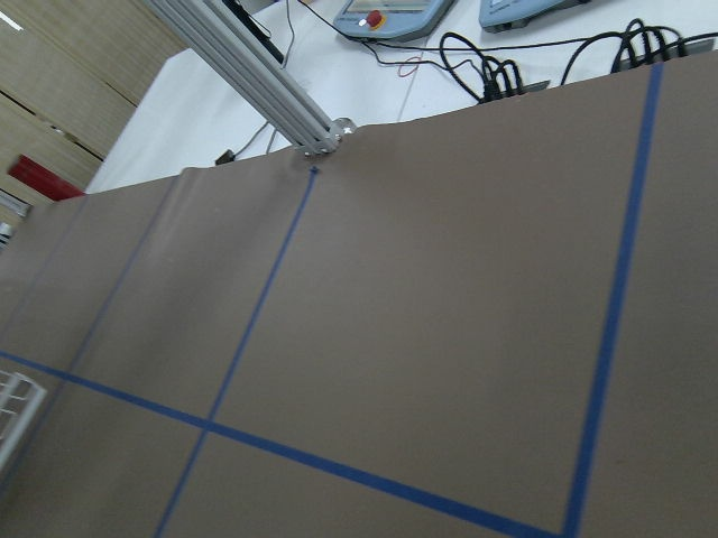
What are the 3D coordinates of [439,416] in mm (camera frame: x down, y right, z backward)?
(121, 65, -419)

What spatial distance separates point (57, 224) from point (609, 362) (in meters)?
1.270

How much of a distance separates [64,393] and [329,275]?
521 mm

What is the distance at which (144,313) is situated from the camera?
0.790 m

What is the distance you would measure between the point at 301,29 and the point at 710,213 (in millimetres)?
1083

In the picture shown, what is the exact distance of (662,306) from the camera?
361 millimetres

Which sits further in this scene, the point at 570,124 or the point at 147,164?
the point at 147,164

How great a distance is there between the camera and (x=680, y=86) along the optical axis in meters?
0.435

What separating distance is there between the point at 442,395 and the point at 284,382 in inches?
7.33

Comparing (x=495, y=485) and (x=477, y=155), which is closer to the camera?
(x=495, y=485)

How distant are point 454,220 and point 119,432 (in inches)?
20.06

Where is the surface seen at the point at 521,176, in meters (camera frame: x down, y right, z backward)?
(-0.086, 0.153, -0.489)

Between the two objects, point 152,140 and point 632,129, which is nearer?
point 632,129

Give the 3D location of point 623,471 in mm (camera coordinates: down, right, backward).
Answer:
(130, 167, -327)

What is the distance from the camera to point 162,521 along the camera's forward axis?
1.788ft

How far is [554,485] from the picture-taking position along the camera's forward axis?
0.346 meters

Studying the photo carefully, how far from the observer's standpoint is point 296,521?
17.65 inches

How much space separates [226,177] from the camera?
2.783 feet

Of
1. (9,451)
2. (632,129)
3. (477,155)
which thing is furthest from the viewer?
(9,451)

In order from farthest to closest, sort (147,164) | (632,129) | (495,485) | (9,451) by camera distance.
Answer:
(147,164) → (9,451) → (632,129) → (495,485)

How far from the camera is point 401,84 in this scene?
87.2 cm

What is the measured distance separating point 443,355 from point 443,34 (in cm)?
63.4

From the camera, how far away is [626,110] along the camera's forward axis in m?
0.455
